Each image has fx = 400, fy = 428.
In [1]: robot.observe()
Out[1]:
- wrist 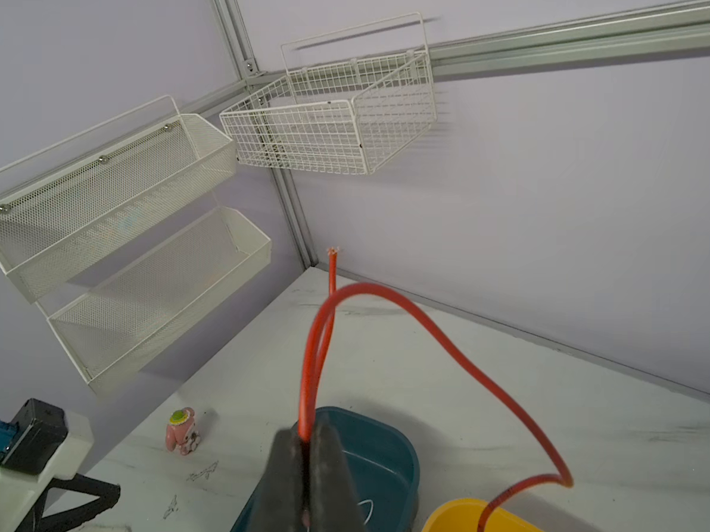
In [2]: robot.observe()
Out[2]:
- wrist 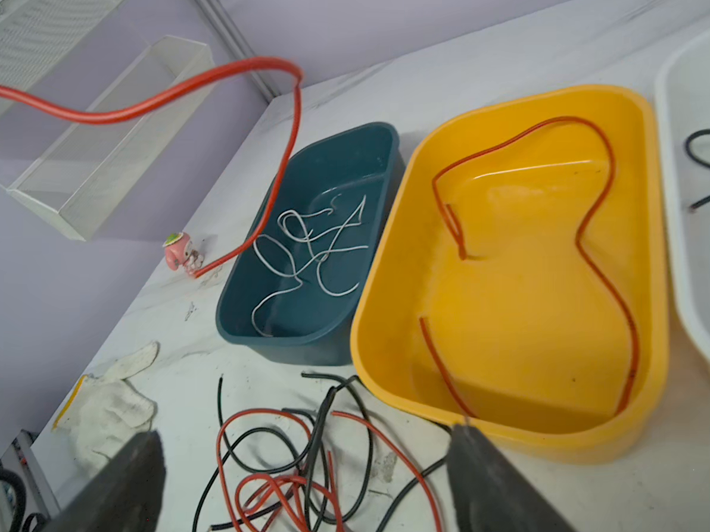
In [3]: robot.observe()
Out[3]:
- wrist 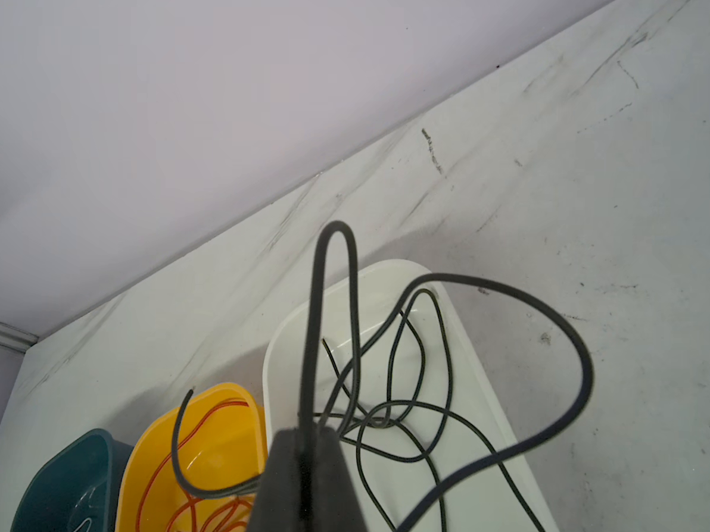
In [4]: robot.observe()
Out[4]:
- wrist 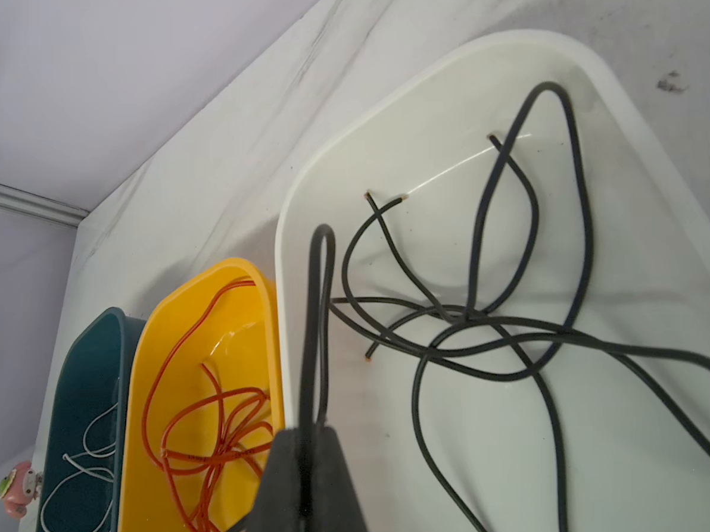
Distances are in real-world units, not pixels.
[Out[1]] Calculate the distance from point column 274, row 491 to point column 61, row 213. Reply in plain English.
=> My estimate is 61.5 cm.
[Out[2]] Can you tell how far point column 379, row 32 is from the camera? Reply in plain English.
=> Depth: 63.9 cm.
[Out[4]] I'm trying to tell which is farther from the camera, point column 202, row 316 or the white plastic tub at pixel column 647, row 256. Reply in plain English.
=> My answer is point column 202, row 316.
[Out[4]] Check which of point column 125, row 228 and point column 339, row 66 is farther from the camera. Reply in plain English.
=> Point column 125, row 228 sits farther back.
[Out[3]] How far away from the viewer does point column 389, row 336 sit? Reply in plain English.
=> Approximately 36.8 cm.
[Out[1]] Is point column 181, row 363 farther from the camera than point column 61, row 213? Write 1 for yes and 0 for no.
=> 1
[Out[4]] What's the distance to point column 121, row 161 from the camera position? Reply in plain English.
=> Roughly 60.0 cm from the viewpoint.
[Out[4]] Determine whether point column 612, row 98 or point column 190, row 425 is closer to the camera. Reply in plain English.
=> Point column 612, row 98 is the nearer one.
